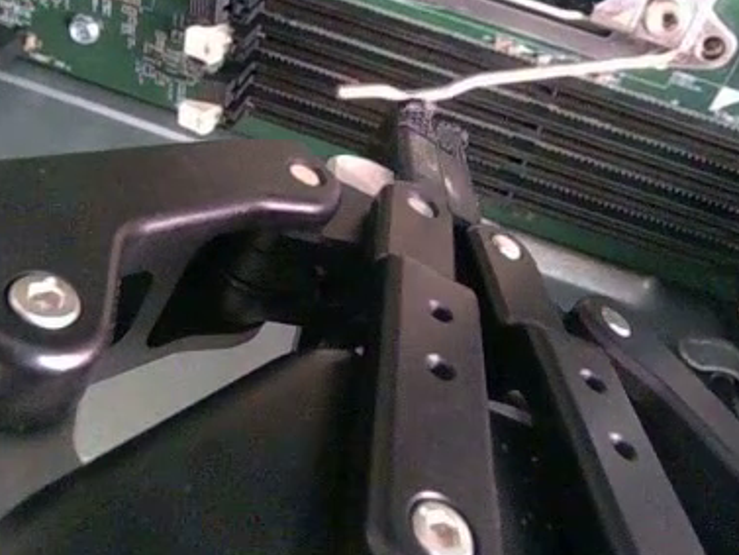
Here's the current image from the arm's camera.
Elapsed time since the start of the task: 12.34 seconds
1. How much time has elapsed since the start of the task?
12.34 seconds
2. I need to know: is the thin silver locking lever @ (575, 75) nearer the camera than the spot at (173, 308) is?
No
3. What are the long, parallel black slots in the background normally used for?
They are normally used to hold memory modules.
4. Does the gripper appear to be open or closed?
Mostly closed
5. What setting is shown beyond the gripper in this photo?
The setting is a green computer circuit board mounted beside a grey metal surface.
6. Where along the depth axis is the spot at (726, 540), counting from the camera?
The spot at (726, 540) sits about 97 millimeters away.
